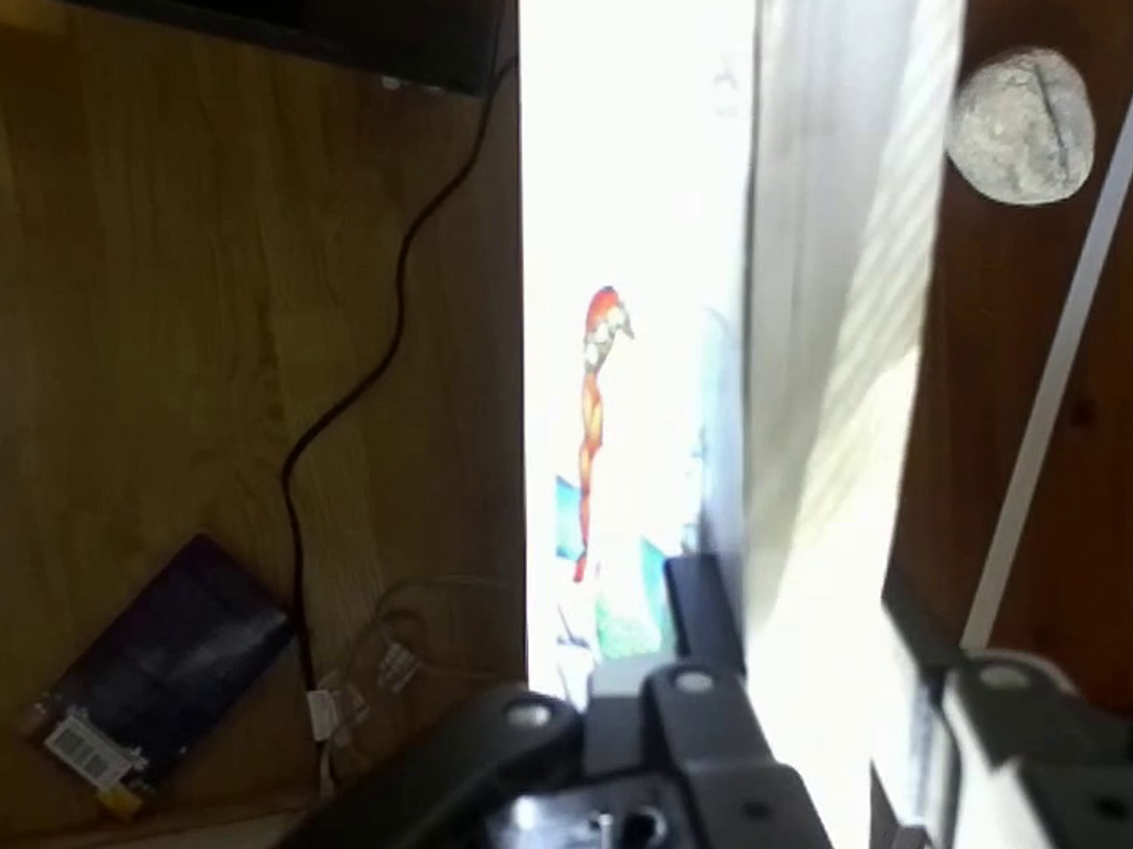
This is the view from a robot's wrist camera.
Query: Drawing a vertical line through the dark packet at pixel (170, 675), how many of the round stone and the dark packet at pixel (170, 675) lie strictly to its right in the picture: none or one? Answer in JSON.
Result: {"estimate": "one"}
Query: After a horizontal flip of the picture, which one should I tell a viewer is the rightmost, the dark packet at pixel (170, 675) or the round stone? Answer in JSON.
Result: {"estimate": "the dark packet"}
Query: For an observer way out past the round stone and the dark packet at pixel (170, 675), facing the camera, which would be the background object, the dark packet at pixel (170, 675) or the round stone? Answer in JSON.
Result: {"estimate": "the round stone"}
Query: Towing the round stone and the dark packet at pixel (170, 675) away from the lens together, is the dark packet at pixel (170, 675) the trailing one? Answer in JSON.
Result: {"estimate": "no"}
